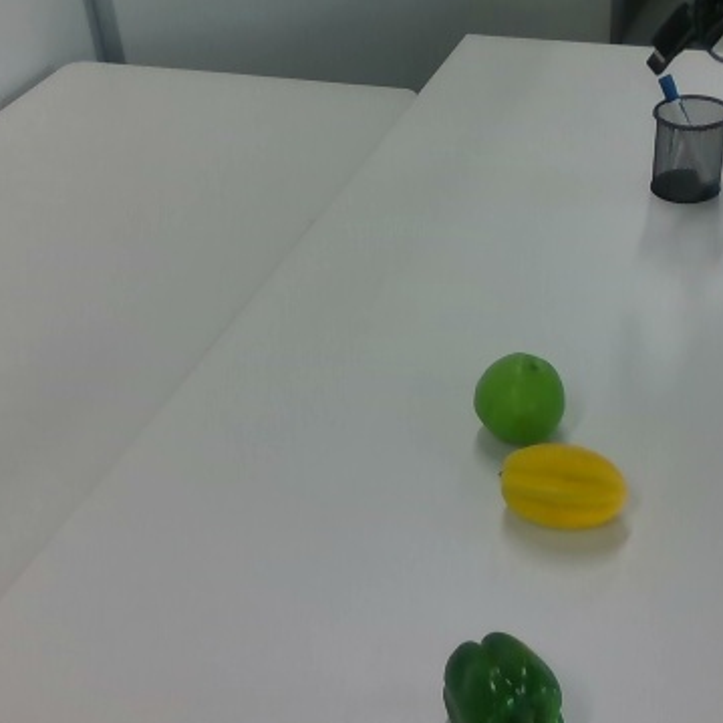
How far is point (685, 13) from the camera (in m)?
1.277
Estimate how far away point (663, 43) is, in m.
1.316
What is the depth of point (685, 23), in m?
1.279
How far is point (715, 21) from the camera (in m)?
1.307
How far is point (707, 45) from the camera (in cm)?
141.0
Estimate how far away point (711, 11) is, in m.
1.286
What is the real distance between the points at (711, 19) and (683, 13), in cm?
4.6
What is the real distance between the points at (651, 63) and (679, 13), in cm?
8.8
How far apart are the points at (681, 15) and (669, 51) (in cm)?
4.3
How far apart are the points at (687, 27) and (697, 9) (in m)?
0.026
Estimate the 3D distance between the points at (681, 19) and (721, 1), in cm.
4.4
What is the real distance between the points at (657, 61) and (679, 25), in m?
0.070
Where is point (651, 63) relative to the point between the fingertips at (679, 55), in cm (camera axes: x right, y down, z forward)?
-3.9, 1.8, -3.5
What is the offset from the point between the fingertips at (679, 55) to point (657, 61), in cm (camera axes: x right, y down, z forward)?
-3.4, 1.8, -4.4
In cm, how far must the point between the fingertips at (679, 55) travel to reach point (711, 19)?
9.3
